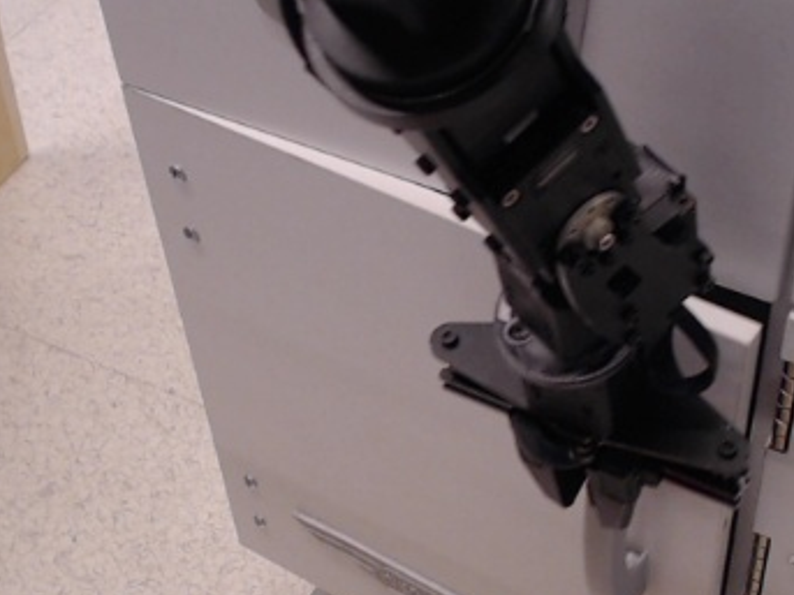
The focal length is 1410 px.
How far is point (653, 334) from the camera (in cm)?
40.8
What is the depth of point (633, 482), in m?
0.420
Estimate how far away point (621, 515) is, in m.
0.446
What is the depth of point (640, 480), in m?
0.426
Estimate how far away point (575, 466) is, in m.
0.463
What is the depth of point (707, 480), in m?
0.414
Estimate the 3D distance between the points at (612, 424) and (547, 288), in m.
0.073
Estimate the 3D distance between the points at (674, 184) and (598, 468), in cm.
10.5
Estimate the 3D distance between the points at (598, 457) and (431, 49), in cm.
20.9
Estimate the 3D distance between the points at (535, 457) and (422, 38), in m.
0.223
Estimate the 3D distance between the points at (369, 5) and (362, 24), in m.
0.011
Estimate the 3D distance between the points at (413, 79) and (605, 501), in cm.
22.7
